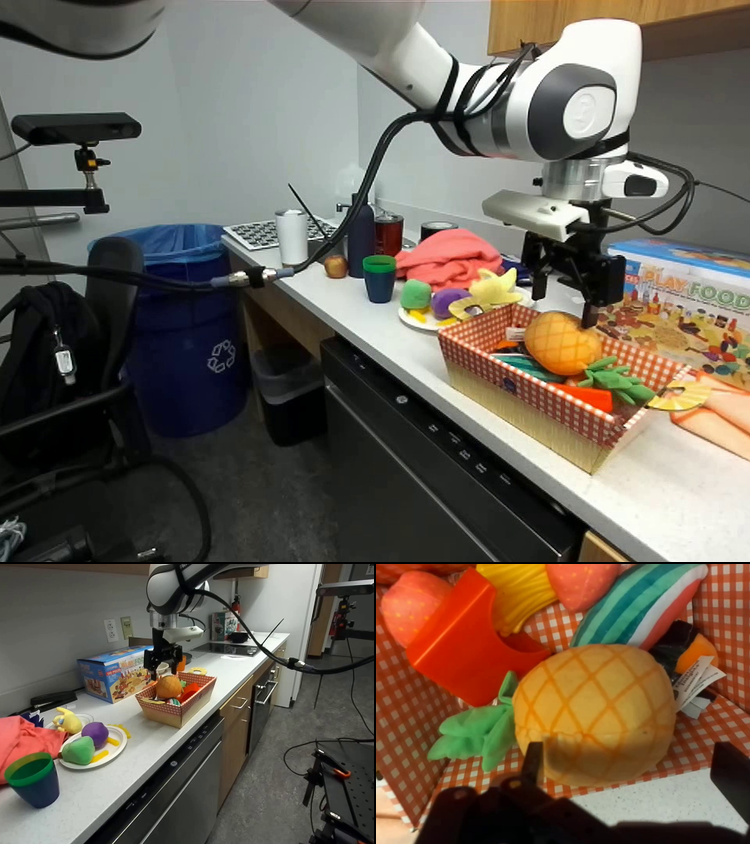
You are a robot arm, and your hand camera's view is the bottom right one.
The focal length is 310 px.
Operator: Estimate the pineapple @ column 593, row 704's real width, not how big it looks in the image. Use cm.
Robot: 9.0
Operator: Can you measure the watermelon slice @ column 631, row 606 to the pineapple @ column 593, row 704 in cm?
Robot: 7.7
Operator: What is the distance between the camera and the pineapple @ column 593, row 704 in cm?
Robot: 15.3
